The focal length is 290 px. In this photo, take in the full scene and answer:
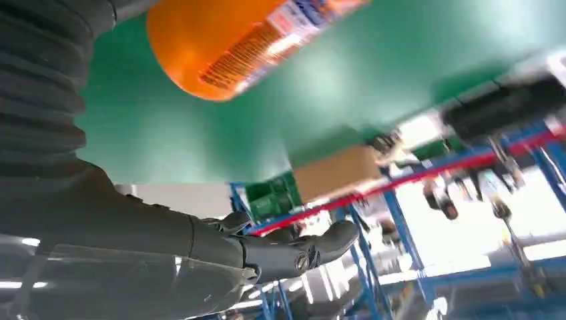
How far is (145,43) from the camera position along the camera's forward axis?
0.239m

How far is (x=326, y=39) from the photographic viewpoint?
308mm

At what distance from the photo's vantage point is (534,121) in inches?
29.96
